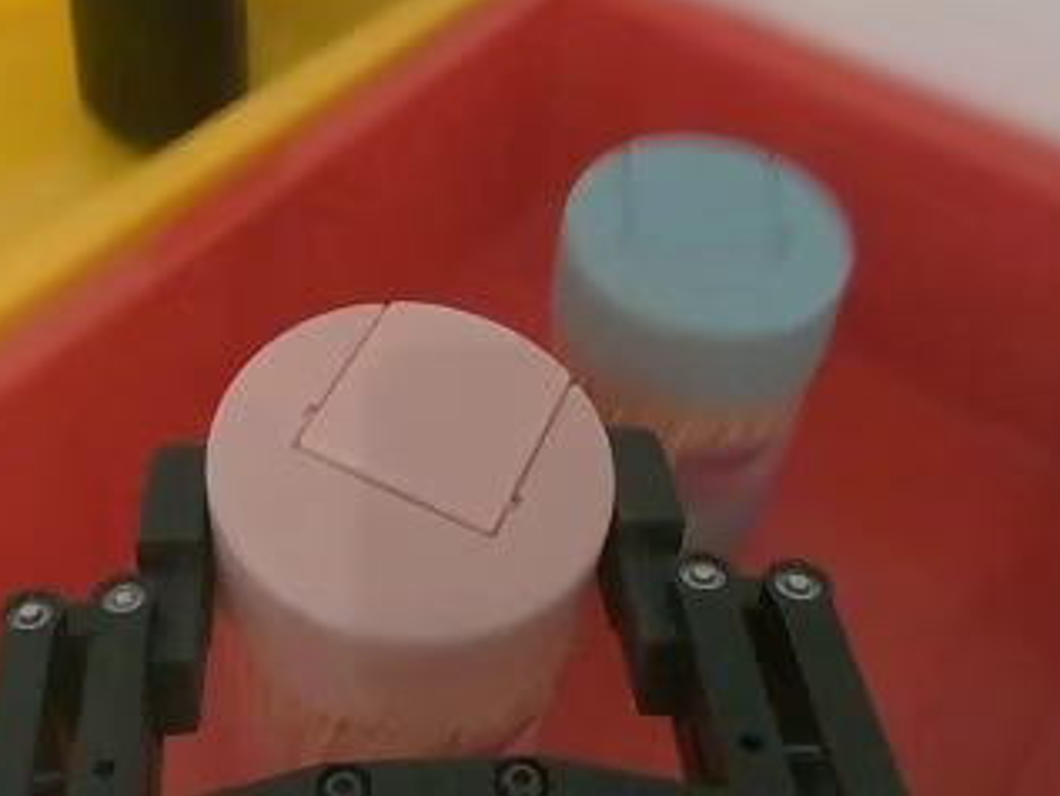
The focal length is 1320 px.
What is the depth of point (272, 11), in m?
0.388
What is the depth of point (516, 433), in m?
0.154
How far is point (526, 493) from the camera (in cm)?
14.9
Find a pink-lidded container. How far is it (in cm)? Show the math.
Position in the image: (396, 516)
Edges: (216, 544), (609, 513)
Size in pixels = sqrt((609 - 216)^2 + (544 - 513)^2) = 394 px
Real size: about 4.4 cm
Depth = focal length * real size / size in pixels = 1320 * 4.4 / 394 = 14.7 cm
